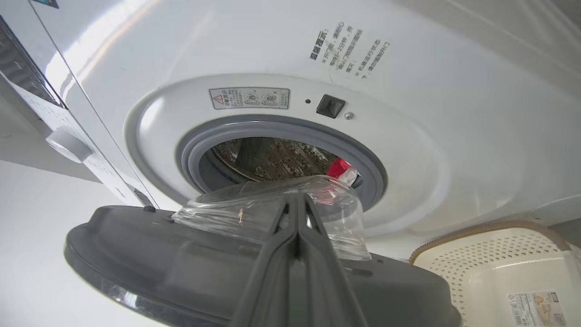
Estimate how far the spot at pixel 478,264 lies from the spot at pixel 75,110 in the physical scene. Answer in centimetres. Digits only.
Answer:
73.8
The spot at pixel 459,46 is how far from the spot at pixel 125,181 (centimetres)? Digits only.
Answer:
50.2
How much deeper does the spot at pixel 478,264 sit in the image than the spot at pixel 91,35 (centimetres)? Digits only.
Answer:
30.7
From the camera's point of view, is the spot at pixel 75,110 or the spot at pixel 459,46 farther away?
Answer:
spot at pixel 75,110
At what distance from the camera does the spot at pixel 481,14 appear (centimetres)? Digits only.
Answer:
15.2
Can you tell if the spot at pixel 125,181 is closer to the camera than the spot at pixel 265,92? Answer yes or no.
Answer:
No
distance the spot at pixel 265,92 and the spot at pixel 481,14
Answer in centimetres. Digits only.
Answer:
17.8
